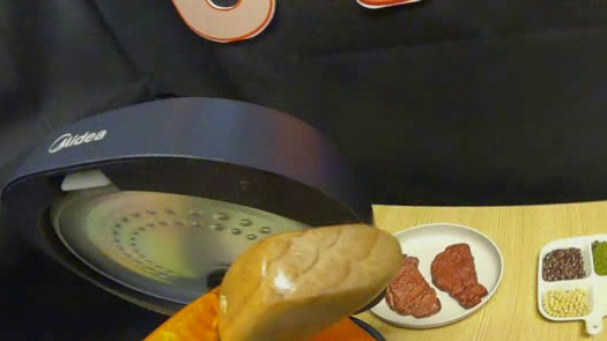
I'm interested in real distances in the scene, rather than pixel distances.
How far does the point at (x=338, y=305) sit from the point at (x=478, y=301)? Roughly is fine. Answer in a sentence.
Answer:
I'd say 0.43 meters.
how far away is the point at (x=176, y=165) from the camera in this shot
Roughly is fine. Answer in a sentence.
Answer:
I'd estimate 0.12 meters.
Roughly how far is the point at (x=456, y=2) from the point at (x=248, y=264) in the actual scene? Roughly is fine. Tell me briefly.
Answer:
Close to 0.50 meters.
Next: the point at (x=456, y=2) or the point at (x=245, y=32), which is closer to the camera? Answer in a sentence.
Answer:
It's the point at (x=456, y=2).
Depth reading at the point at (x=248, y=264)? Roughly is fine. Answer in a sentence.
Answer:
The depth is 0.10 meters.
